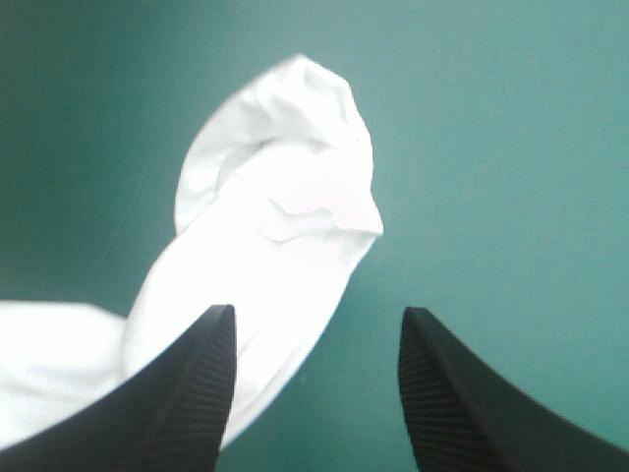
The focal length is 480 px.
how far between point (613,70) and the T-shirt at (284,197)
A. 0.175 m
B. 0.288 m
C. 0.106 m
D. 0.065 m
A
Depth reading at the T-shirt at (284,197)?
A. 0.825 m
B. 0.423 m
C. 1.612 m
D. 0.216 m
D
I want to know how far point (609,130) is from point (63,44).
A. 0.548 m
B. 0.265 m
B
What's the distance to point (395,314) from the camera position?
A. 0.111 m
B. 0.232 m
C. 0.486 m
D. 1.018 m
B
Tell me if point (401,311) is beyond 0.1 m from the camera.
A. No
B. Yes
B
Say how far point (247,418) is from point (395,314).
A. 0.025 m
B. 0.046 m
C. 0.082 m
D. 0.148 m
C
